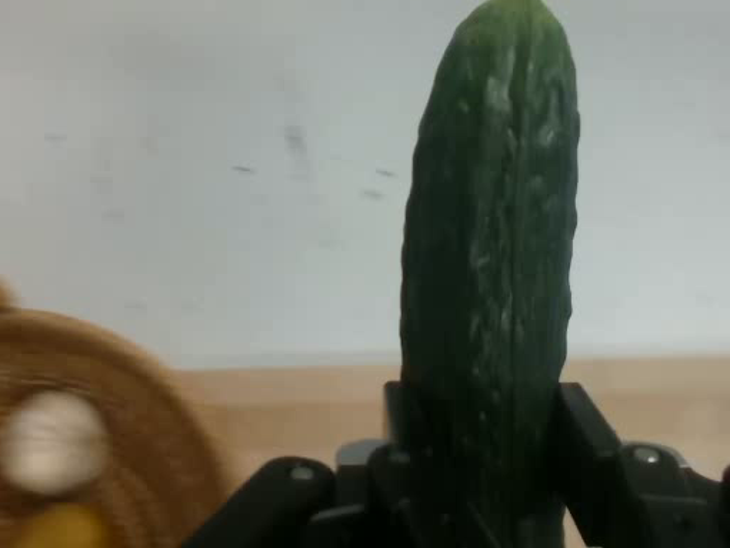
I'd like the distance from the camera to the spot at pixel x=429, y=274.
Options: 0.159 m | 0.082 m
0.159 m
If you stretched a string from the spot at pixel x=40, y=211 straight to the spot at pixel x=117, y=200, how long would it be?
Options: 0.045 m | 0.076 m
0.045 m
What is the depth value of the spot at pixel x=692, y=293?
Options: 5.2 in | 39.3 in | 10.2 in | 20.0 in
20.0 in
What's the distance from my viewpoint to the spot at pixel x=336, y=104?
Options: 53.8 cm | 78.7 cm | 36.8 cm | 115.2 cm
53.8 cm
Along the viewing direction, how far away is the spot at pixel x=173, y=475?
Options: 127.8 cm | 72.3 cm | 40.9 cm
40.9 cm
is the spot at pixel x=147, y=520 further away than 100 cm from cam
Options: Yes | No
No
